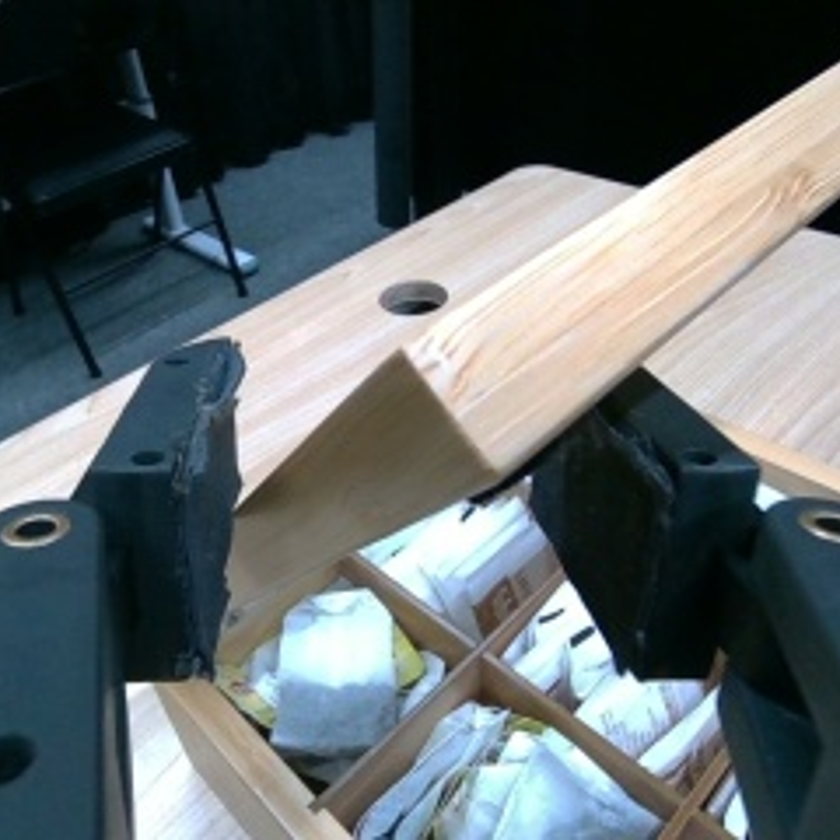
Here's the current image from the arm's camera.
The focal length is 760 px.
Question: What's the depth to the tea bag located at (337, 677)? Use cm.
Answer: 24.8

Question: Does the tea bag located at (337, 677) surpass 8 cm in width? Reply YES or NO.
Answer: NO

